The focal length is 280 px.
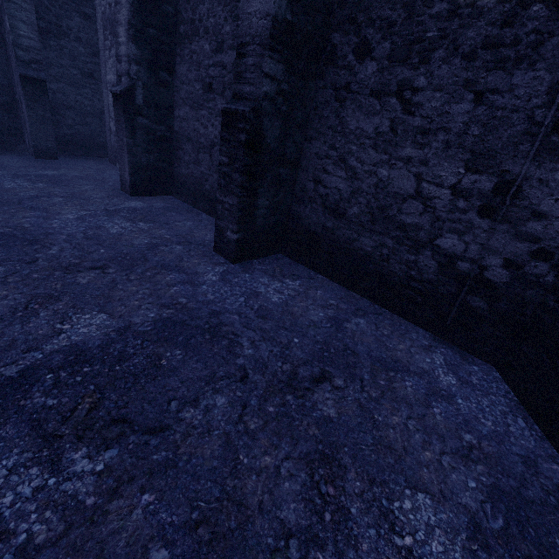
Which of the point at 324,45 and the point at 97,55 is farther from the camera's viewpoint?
the point at 97,55

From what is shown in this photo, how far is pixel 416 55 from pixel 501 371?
3970 mm

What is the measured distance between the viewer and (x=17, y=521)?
1.50 metres

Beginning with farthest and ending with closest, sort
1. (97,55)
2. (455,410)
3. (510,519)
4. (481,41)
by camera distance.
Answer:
(97,55), (481,41), (455,410), (510,519)

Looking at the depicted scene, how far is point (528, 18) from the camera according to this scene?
8.87ft

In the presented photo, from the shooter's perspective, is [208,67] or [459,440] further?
[208,67]

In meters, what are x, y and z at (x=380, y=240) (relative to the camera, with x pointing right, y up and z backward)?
(1.51, 0.58, -4.18)

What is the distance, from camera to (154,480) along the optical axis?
70.0 inches

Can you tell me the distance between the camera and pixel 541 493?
218 cm

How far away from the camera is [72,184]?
7.14m

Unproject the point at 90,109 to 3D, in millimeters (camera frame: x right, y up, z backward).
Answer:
(-6903, 6202, -10203)

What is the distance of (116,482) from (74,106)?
1261cm

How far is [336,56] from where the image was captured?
4008 mm

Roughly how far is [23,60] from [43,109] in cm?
118

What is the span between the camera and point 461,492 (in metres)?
2.08

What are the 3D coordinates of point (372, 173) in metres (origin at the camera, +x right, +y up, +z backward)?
(1.34, 1.53, -4.04)

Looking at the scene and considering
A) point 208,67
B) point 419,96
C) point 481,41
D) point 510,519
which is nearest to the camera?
point 510,519

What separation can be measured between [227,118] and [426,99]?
2.62m

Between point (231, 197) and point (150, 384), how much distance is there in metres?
2.98

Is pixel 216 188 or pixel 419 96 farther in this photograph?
pixel 216 188

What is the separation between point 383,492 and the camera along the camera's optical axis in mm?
1975

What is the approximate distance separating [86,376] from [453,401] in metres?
3.49

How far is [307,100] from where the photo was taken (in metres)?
4.36
